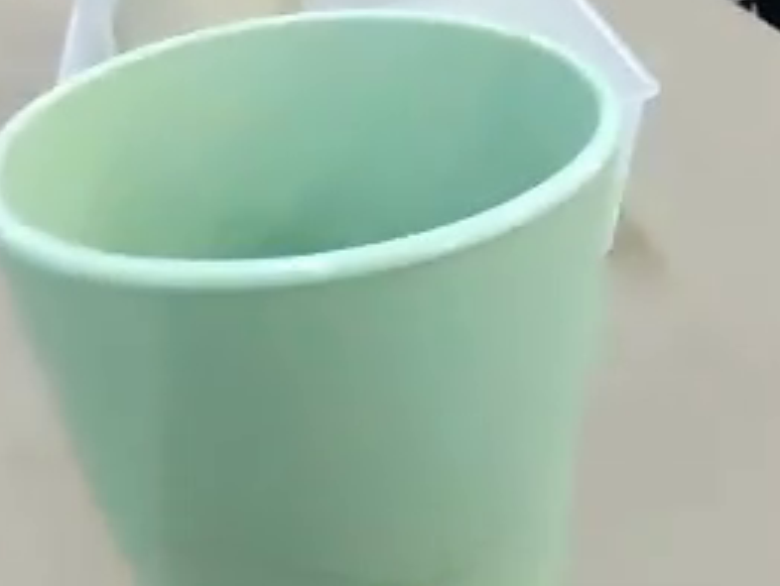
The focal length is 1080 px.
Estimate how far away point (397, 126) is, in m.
0.176
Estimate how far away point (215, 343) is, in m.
0.114
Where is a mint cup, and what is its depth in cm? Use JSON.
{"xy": [239, 376], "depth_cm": 11.6}
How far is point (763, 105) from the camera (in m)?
0.521
